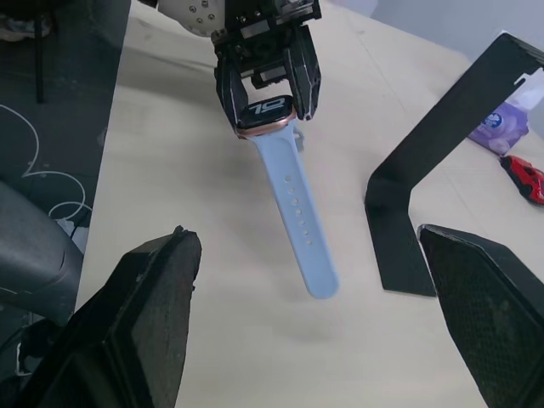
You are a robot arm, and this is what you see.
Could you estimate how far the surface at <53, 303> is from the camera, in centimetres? I'd say 41.0 cm.
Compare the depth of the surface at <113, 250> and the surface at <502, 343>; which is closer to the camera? Pretty sure it's the surface at <502, 343>.
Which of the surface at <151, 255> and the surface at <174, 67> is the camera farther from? That would be the surface at <174, 67>.
